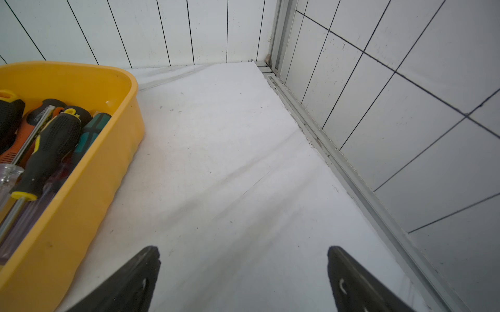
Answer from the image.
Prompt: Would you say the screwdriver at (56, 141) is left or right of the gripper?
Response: left

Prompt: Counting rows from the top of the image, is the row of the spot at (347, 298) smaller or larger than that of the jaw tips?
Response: larger

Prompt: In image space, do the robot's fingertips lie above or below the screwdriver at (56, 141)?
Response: below

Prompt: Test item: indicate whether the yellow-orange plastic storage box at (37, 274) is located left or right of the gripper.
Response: left

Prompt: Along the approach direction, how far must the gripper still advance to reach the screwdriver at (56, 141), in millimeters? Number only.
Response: 89

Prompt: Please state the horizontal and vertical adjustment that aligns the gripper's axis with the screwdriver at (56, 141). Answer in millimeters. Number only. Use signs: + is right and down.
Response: (-178, -26)

